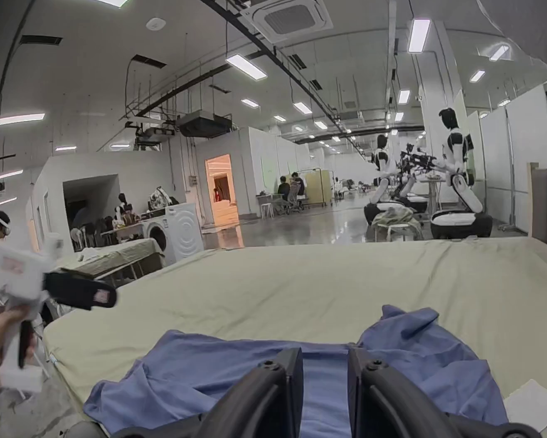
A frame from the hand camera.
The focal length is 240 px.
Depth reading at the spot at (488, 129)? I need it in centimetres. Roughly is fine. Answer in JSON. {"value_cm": 254}
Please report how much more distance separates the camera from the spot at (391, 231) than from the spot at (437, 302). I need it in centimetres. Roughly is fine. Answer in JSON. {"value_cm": 103}
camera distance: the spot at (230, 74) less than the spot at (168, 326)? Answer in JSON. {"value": false}
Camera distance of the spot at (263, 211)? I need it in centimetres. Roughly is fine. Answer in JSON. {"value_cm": 780}
